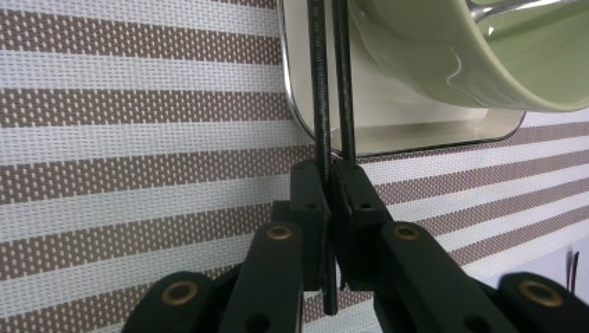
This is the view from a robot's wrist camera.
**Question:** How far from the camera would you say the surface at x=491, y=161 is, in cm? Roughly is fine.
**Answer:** Roughly 19 cm.

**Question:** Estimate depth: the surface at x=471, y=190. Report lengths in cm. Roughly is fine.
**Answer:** Roughly 18 cm.

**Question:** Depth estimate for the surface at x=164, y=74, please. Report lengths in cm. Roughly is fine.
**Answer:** 11 cm.

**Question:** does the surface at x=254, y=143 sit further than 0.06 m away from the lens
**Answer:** Yes.

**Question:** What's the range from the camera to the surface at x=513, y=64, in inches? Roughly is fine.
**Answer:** It's 5 in away.

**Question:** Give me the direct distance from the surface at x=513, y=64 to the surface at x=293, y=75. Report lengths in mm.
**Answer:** It comes to 104 mm.

